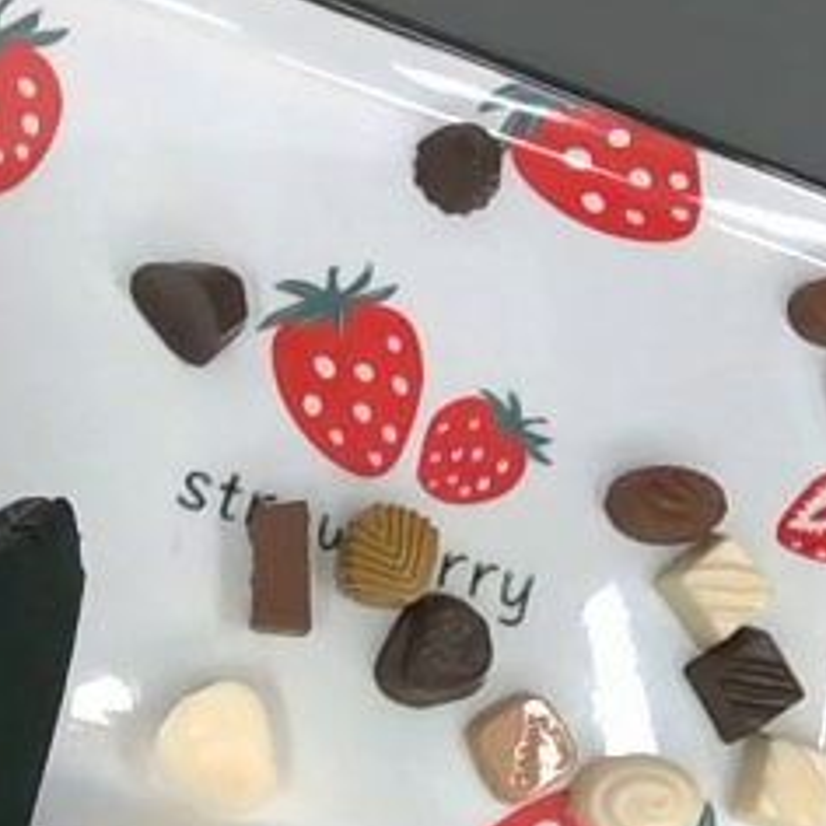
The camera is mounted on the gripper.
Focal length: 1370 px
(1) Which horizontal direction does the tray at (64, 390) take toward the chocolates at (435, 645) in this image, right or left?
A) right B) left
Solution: A
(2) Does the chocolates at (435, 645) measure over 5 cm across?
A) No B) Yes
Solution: A
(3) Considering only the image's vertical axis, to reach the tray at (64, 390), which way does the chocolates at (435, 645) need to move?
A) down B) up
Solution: B
